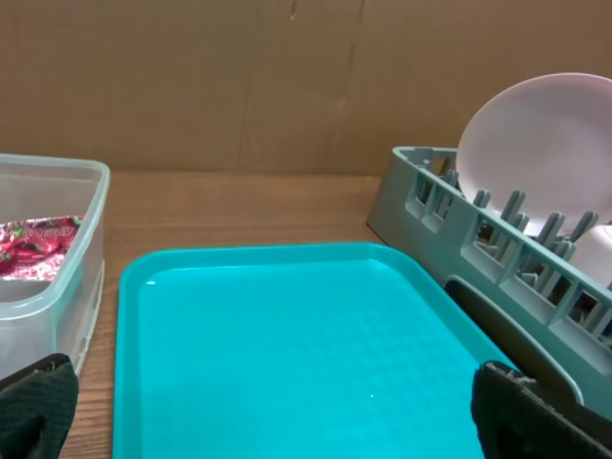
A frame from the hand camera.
Taking depth into account, the spot at column 436, row 19 and the spot at column 315, row 423 are 577 mm apart.
Out of the spot at column 4, row 180 and the spot at column 436, row 19, closest to the camera is the spot at column 4, row 180.
Comparing the spot at column 315, row 423 and the spot at column 415, row 380, the smaller distance from the camera belongs to the spot at column 315, row 423.
A straight line from the spot at column 314, row 73 to the spot at column 4, row 180 would be 419 mm long.
In the depth comparison of the spot at column 131, row 321 and the spot at column 314, row 73, the closer one is the spot at column 131, row 321.
The camera sees the spot at column 525, row 383 at a depth of 82 mm.
